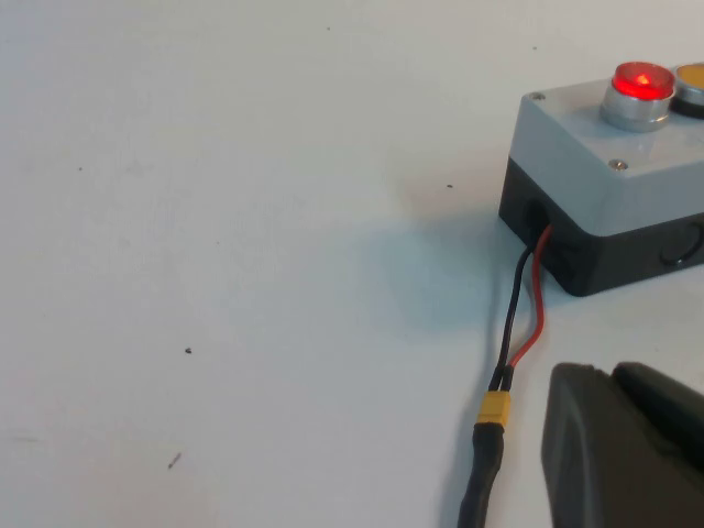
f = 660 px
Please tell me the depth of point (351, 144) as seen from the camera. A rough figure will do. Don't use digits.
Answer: Forty centimetres.
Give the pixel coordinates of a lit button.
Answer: (642, 85)
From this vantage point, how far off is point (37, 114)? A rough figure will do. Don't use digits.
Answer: Forty-three centimetres.
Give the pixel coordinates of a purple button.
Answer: Can't see any purple button.
